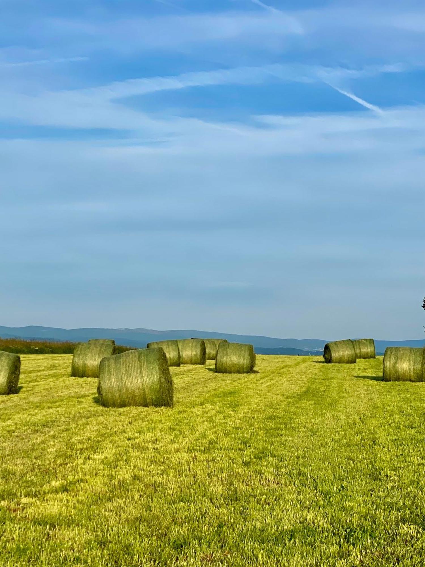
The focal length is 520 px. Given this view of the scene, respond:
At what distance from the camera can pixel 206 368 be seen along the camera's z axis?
1095 inches

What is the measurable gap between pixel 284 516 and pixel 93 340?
2918 cm

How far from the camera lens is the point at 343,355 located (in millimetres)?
34219

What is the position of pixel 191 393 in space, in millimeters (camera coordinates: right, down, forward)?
(-717, 3717, 17547)

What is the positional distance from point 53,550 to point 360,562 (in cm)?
295

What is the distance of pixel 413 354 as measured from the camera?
850 inches

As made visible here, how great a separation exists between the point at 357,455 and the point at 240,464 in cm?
215

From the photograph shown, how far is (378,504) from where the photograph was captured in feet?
21.1

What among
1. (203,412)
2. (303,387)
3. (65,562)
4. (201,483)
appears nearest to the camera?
(65,562)

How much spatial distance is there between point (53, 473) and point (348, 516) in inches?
165

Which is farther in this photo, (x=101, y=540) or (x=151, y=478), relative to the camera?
(x=151, y=478)

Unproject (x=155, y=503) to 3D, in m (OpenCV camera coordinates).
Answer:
(-0.69, 2.67, 6.27)

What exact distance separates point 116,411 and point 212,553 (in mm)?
8691

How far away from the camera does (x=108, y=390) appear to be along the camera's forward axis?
46.5ft

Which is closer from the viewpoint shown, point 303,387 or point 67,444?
point 67,444

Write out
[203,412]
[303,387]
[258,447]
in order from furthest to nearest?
[303,387], [203,412], [258,447]

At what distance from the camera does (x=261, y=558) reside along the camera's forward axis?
4.87 m

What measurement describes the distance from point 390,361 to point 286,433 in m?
12.4

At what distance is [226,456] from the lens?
8.56 meters

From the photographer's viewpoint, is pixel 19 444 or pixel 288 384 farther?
pixel 288 384

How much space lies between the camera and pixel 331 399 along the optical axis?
16.1 m

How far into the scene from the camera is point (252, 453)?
29.0 ft

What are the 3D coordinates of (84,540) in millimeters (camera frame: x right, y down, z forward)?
(-1294, 2594, 5227)
